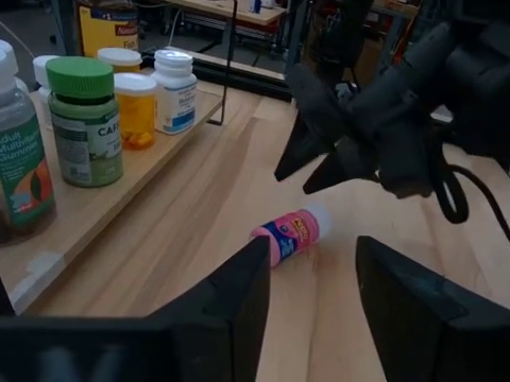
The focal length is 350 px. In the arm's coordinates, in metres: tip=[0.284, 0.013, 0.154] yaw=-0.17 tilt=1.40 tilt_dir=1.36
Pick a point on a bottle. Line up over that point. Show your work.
Bottle: pixel (287, 236)
Where the gripper would land: below the image
Error right in the image ≈ 0.014 m
Error up in the image ≈ 0.160 m
Image right, in the arm's axes = (cos(yaw), sin(yaw)) = (cos(-0.17), sin(-0.17)) = (0.986, -0.169)
Image up, in the arm's axes = (-sin(yaw), cos(yaw)) = (0.169, 0.986)
Move = error right × image right + error up × image up = 0.014 × (0.986, -0.169) + 0.160 × (0.169, 0.986) = (0.041, 0.155) m
Goal = tip + move = (0.284, 0.013) + (0.041, 0.155) = (0.325, 0.168) m
Distance to move = √(0.041² + 0.155²) = 0.160 m
Lined up before moving (within 0.02 m)? 0.160 ≥ 0.02, so no
